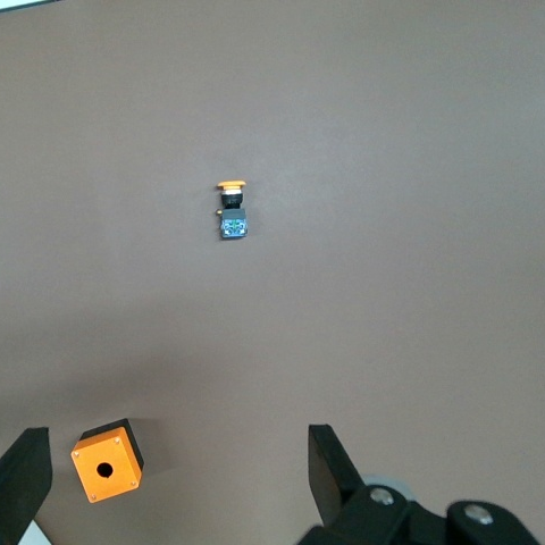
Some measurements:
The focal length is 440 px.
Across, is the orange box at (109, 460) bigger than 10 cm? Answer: No
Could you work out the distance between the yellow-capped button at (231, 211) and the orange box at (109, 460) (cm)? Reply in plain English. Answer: Best guess: 37.5 cm.
